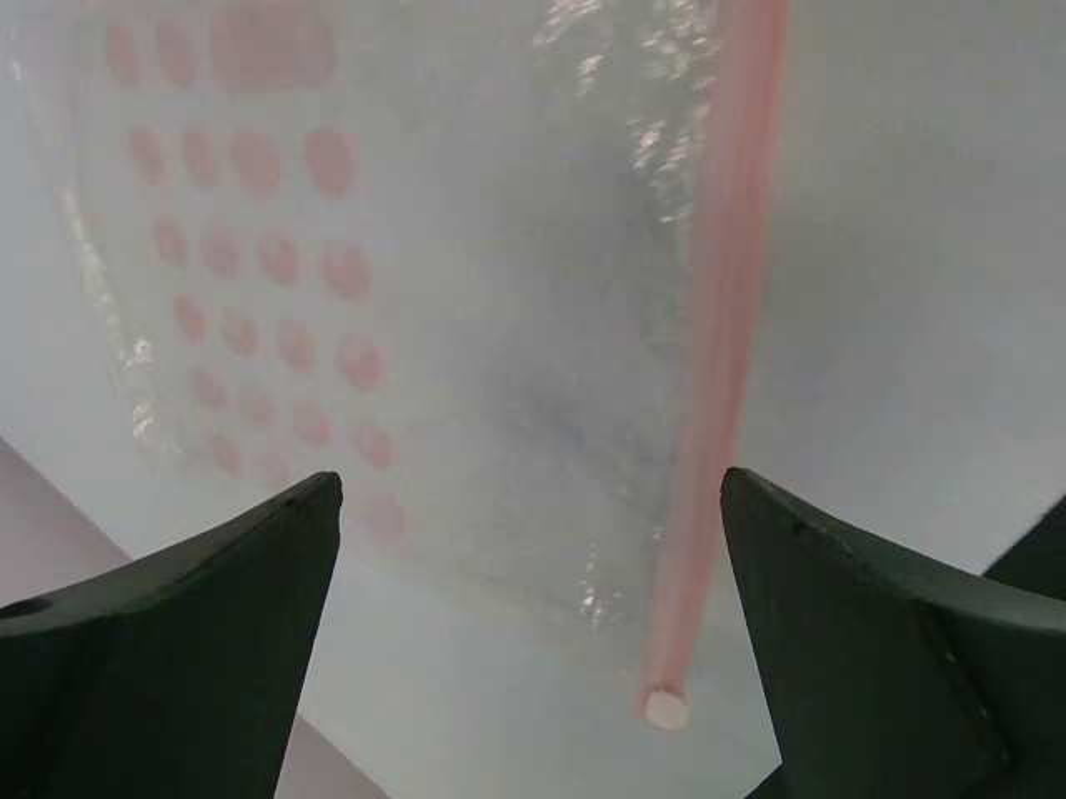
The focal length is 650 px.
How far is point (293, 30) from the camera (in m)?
0.22
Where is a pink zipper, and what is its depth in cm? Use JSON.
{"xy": [742, 120], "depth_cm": 16.2}
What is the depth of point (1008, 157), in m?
0.14
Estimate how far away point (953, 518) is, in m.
0.17
